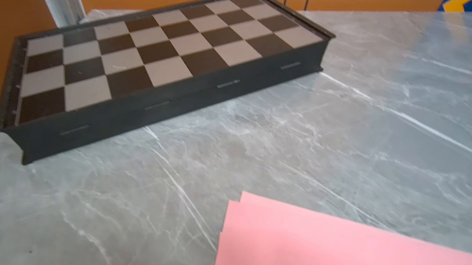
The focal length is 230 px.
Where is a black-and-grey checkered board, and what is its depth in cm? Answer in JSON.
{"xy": [87, 66], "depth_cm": 22.2}
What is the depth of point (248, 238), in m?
0.153
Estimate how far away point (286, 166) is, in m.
0.189
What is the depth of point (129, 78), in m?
0.207
